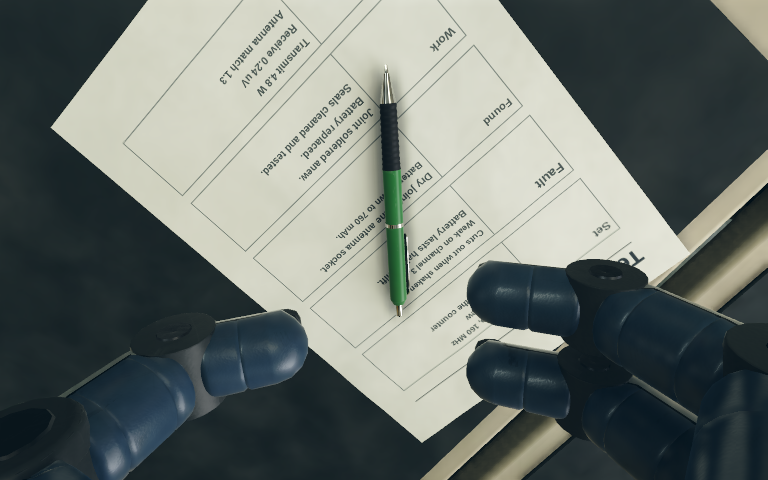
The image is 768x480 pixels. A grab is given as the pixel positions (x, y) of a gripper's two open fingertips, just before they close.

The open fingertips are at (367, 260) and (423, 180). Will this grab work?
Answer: No

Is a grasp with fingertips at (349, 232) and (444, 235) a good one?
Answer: Yes

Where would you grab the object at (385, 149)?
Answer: [[364, 203], [422, 200]]

